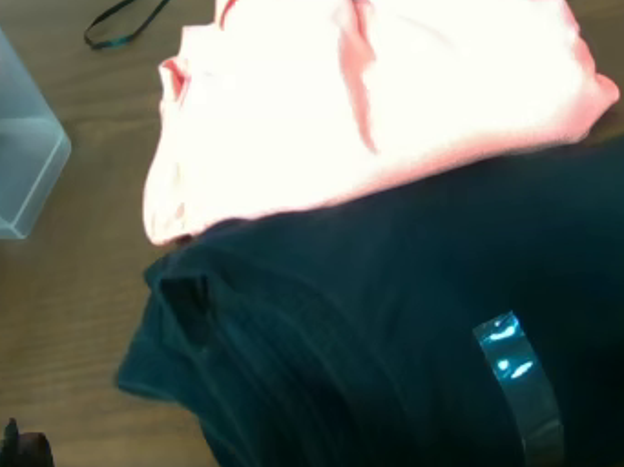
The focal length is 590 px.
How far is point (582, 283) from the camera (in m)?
0.163
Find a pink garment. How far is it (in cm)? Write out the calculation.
Location: (338, 95)
Endpoints: (160, 105), (570, 11)
Size in pixels = √((570 - 160)² + (105 - 11)²) = 421 px
Physical size ≈ 17.6 cm
Depth = focal length × physical size / size in pixels = 590 × 17.6 / 421 = 24.7 cm
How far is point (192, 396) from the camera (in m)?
0.188
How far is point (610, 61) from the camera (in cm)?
26.3
